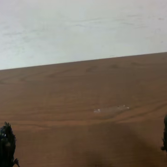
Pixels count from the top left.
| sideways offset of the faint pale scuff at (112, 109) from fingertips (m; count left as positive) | -0.062 |
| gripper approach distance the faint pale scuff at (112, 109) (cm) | 22.3 |
